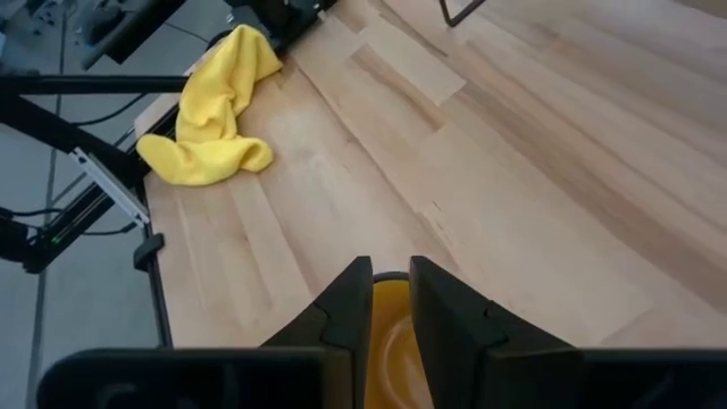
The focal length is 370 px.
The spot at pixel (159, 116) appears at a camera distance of 67.6 centimeters.
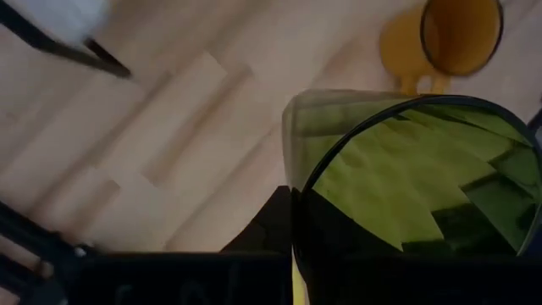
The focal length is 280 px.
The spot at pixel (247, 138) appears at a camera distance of 38.2 centimeters.
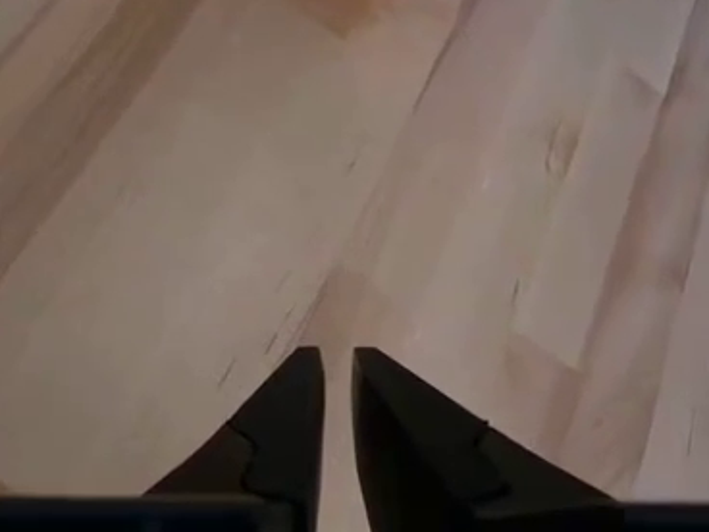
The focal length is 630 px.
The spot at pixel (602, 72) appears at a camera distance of 38.3 centimeters.
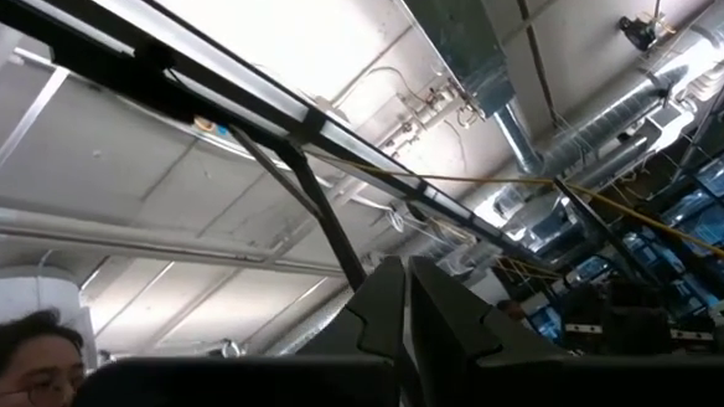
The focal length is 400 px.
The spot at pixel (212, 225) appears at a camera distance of 328.9 centimeters.
